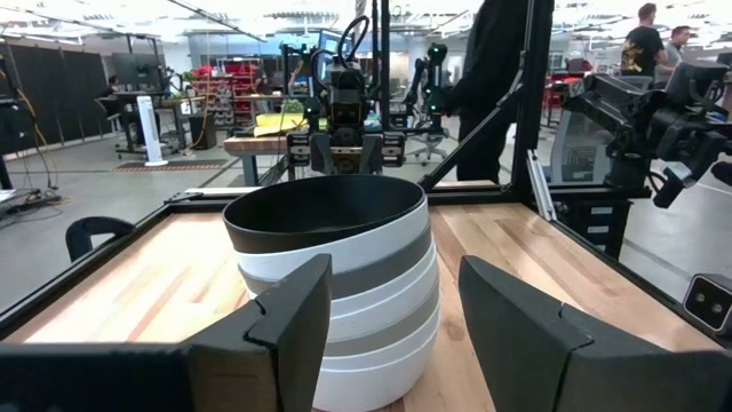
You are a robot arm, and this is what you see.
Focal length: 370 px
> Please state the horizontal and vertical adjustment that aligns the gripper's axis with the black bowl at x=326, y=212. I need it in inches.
2.1 in to the left, 2.8 in down
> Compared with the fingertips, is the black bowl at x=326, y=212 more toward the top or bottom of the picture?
top
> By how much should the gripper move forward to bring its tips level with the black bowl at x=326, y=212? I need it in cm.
~24.5 cm
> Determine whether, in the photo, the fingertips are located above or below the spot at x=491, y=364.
above
